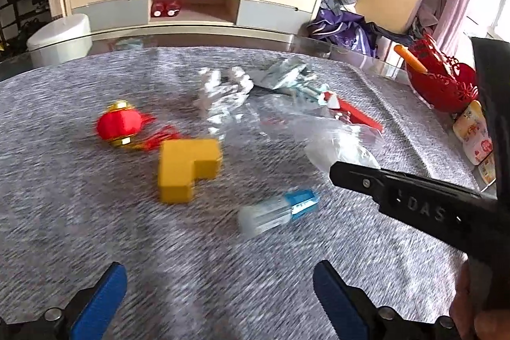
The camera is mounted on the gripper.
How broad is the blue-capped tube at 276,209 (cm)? 1.8 centimetres
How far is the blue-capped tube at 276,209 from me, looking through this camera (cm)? 14.7 centimetres
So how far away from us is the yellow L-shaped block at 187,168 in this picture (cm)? 15.0 centimetres
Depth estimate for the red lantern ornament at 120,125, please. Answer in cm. 15.7 centimetres
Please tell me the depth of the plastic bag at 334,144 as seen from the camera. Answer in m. 0.162 metres
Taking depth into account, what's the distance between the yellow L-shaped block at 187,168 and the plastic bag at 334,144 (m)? 0.107 metres
